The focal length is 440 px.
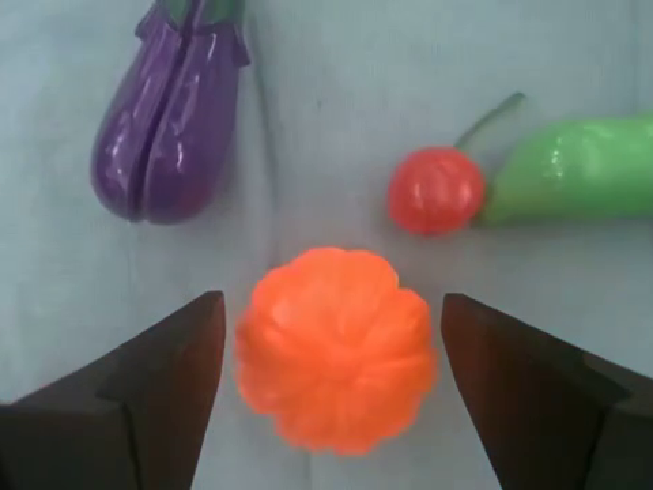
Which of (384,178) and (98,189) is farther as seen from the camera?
(384,178)

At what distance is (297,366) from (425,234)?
0.162 ft

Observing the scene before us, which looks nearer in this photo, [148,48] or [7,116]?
[148,48]

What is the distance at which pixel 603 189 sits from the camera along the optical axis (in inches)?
4.36

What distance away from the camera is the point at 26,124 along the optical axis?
12.9cm

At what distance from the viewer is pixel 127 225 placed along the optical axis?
129 mm

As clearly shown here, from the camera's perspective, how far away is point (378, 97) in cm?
13.1

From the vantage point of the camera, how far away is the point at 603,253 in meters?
0.132

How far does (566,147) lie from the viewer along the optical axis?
110 millimetres

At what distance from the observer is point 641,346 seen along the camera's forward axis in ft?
0.433

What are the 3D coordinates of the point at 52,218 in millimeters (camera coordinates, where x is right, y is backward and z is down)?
(-83, -129, -8)

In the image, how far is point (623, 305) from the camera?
132 mm

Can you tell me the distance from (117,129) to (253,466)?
100 mm

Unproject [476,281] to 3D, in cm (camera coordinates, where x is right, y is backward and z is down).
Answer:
(4.4, -13.1, 1.0)

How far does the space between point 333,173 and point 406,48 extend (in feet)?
0.139

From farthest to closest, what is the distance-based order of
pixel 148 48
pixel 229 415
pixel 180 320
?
pixel 229 415 > pixel 148 48 > pixel 180 320

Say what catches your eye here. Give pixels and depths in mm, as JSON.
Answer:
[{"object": "light-blue cloth", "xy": [2, 245], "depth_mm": 129}, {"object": "small red fruit", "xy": [437, 191], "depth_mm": 113}, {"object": "purple eggplant", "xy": [168, 116], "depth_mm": 100}, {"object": "green pod", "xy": [621, 166], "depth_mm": 108}, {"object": "orange toy fruit", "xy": [333, 346], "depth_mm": 97}]

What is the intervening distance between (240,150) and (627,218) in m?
0.114
